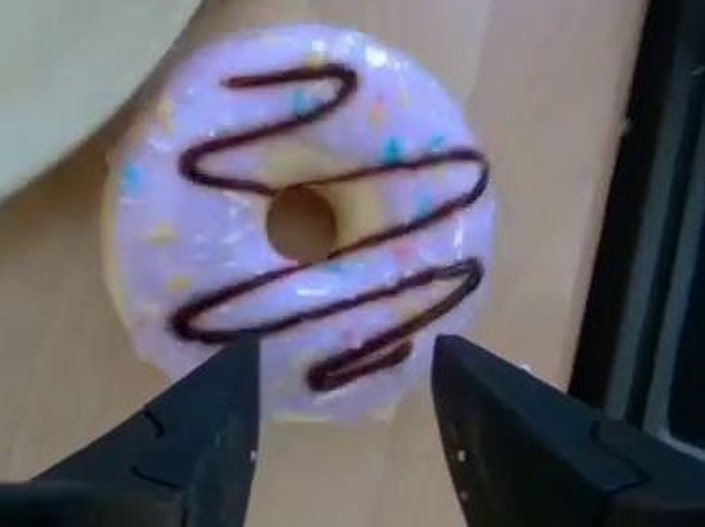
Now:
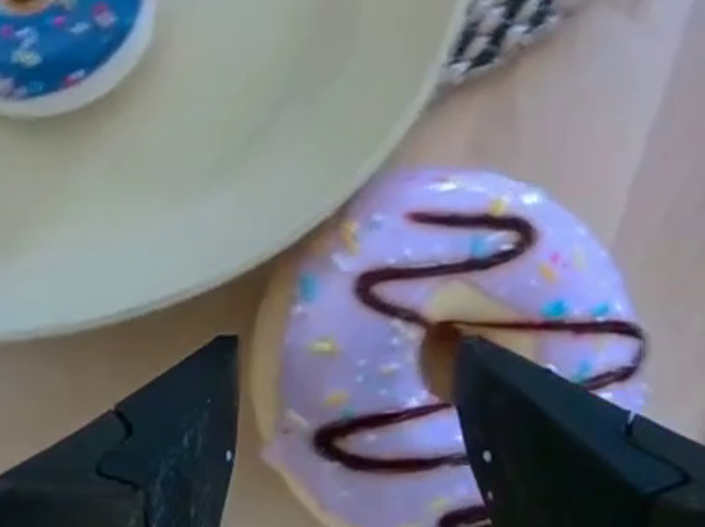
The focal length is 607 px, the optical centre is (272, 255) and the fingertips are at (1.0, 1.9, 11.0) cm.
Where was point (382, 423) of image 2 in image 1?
[234, 294]
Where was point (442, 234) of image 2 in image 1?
[262, 96]
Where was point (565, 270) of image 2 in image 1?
[393, 107]
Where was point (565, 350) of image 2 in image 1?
[406, 187]
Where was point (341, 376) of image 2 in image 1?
[182, 257]
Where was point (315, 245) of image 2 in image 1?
[131, 132]
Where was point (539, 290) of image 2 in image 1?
[370, 134]
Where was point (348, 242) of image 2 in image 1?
[164, 122]
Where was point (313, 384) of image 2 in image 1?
[155, 270]
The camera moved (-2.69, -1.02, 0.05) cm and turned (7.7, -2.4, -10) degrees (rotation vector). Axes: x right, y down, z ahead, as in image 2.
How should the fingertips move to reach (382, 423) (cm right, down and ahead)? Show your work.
Same point in image 1: (234, 294)
Lens distortion: small
Corrected for the turn = (234, 294) rotated by (-7.7, 2.4, 10) degrees = (245, 371)
Disparity in x = 245 - 382 = -137 px
Pixels from centre = 245 - 272 = -27 px
Depth = (focal length * move right - pixels from centre * move ahead) / disparity = (607 * (-2.69) - (-27) * 0.05) / (-137) = (-1632.83 - (-1.35)) / (-137) = -1631.48 / (-137) = 11.9 cm
Right of the camera = (x - centre x) * depth / focal length = (382 - 272) * 11.9 / 607 = 2.2 cm
Down from the camera = (y - centre y) * depth / focal length = (423 - 255) * 11.9 / 607 = 3.3 cm
Offset = (right, down, depth) - fingertips = (2.2, 3.3, 11.9) - (1.0, 1.9, 11.0) = (1.2, 1.4, 0.9) cm
Is that point where the fingertips would close? maybe
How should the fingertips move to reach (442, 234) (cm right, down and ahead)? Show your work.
Same point in image 1: (262, 96)
Lens distortion: small
Corrected for the turn = (262, 96) rotated by (-7.7, 2.4, 10) degrees = (307, 183)
Disparity in x = 307 - 442 = -135 px
Pixels from centre = 307 - 272 = 35 px
Depth = (focal length * move right - pixels from centre * move ahead) / disparity = (607 * (-2.69) - 35 * 0.05) / (-135) = (-1632.83 - 1.75) / (-135) = -1634.58 / (-135) = 12.1 cm
Right of the camera = (x - centre x) * depth / focal length = (442 - 272) * 12.1 / 607 = 3.4 cm
Down from the camera = (y - centre y) * depth / focal length = (234 - 255) * 12.1 / 607 = -0.4 cm
Offset = (right, down, depth) - fingertips = (3.4, -0.4, 12.1) - (1.0, 1.9, 11.0) = (2.4, -2.3, 1.1) cm
Is that point where the fingertips would close? no
